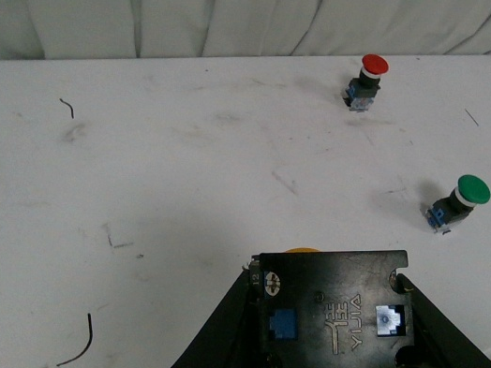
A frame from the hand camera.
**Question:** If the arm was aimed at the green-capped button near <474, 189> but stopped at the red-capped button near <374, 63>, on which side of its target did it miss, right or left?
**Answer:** Left

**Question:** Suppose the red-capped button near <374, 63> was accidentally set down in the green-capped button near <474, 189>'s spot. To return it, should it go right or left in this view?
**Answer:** Left

